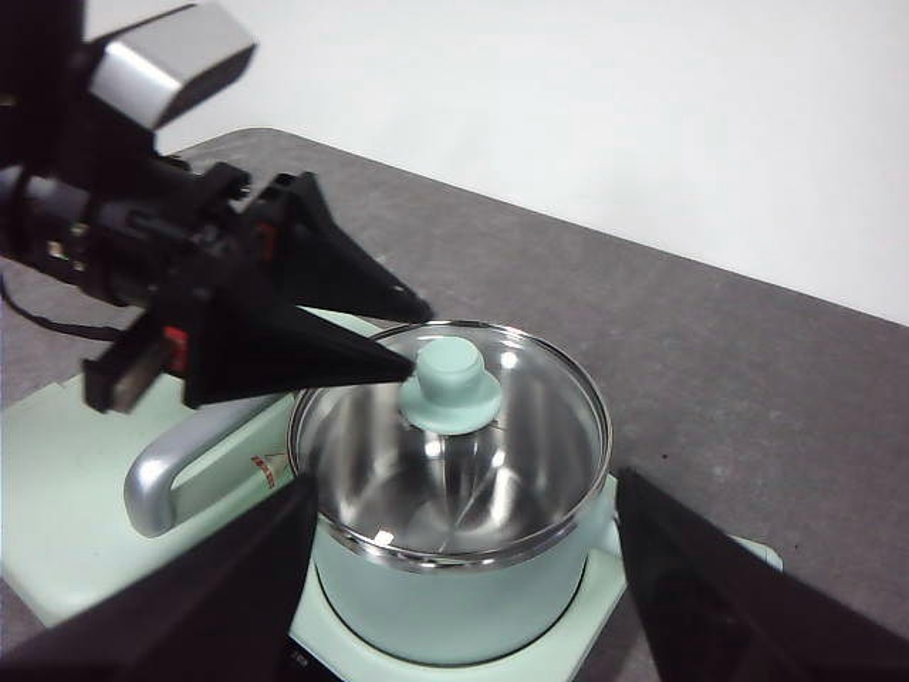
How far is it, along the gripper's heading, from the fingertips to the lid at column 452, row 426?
14.7 centimeters.
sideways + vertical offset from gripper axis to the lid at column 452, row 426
0.7 centimeters left, 6.7 centimeters down.
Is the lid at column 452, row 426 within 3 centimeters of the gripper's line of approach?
No.
